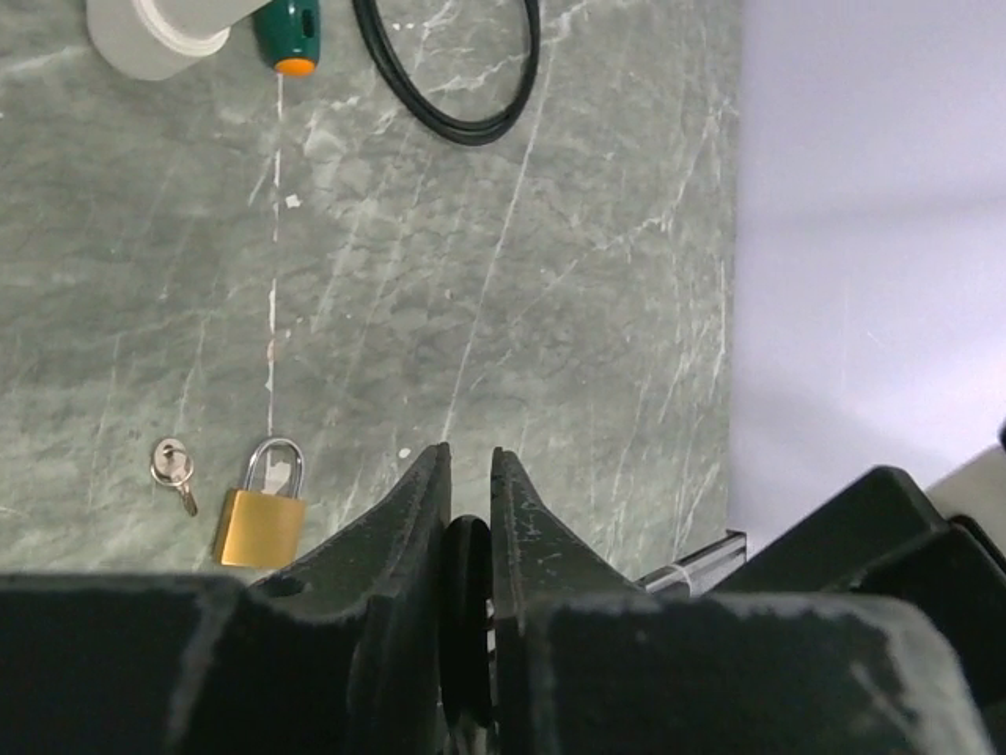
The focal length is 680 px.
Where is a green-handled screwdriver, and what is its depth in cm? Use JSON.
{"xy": [288, 32], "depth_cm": 27.9}
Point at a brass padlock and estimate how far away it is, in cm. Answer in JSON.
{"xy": [260, 527], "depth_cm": 28.9}
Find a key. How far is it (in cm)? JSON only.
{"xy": [172, 463], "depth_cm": 26.9}
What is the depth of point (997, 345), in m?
0.67
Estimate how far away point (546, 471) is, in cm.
47.5
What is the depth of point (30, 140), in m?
0.23
